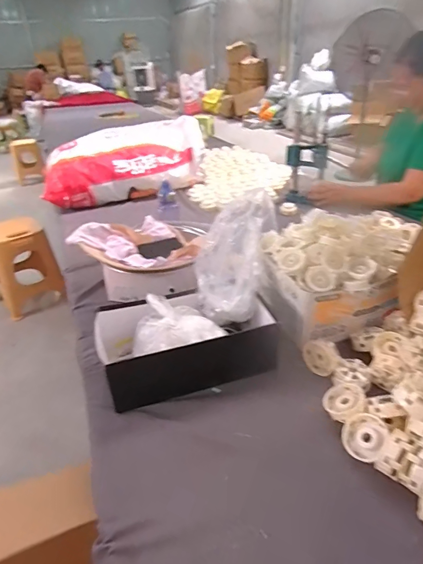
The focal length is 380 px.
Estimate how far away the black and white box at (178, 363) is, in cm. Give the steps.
Endpoints: (101, 362), (272, 316)
Physical size ≈ 34.3 cm
Apparent size = sqrt((272 - 101)^2 + (362 - 316)^2) = 177 px
Distance = focal length * physical size / apparent size = 380 * 34.3 / 177 = 73.6 cm
